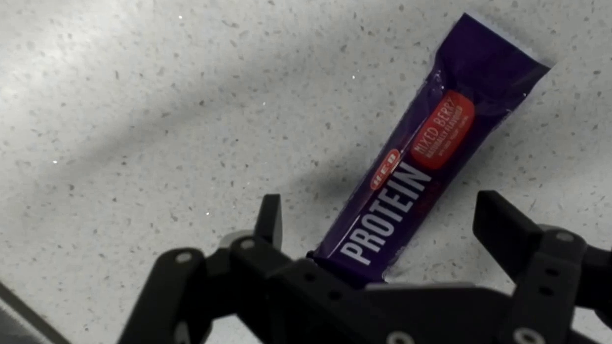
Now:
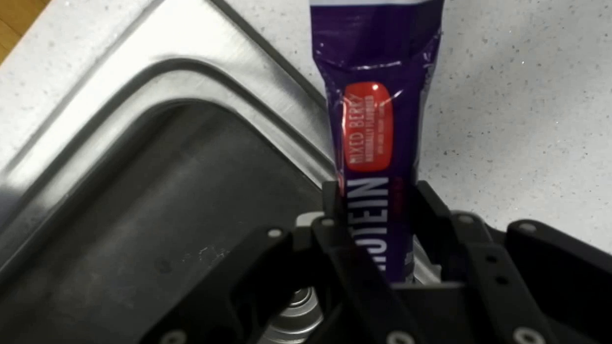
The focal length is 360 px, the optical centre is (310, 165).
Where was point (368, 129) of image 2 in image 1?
moved
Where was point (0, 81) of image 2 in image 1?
out of view
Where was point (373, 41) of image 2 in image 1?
moved
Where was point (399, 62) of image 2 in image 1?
moved
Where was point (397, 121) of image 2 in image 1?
moved
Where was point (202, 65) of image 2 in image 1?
out of view
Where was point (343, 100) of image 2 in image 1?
moved
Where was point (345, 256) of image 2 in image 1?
on the gripper
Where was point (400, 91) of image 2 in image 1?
moved
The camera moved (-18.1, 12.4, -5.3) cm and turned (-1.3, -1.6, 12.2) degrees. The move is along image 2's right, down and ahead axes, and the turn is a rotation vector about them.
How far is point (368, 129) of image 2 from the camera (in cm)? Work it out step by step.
Match in image 1: it moved, so can't triangulate
Depth by eye: about 13.5 cm
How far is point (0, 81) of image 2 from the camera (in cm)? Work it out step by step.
Match in image 1: out of view, so can't triangulate
Depth by eye: about 23.2 cm
